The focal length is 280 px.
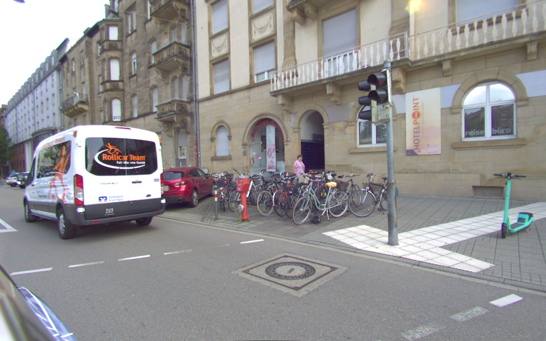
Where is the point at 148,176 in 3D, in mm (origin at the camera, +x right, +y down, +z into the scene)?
(-2595, 155, 6098)

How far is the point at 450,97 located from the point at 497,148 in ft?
6.74

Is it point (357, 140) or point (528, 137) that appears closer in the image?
point (528, 137)

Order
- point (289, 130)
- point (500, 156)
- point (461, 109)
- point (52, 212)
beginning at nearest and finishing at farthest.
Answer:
point (52, 212), point (500, 156), point (461, 109), point (289, 130)

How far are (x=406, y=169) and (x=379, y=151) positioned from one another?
3.85 feet

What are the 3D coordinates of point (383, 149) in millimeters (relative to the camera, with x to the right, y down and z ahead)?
(4348, -734, 10770)

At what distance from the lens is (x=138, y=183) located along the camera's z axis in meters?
5.90

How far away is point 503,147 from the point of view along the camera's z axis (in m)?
8.56

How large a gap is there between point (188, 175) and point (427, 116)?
8.67 metres

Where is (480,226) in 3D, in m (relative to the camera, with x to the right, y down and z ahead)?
(4.36, 1.15, 5.84)

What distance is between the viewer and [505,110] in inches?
502

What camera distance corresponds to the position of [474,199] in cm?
888

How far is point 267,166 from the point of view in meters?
15.2

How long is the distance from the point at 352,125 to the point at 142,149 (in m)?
8.40

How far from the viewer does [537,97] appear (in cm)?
801

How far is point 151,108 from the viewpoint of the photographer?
75.2ft

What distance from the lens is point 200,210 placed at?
9842 mm

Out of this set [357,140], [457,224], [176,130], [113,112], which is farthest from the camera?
[113,112]

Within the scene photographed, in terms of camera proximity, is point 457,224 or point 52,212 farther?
point 52,212

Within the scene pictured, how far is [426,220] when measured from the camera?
6.58 metres

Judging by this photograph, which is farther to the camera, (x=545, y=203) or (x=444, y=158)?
(x=444, y=158)

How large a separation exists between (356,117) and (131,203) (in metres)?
9.10

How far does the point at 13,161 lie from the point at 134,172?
274 feet
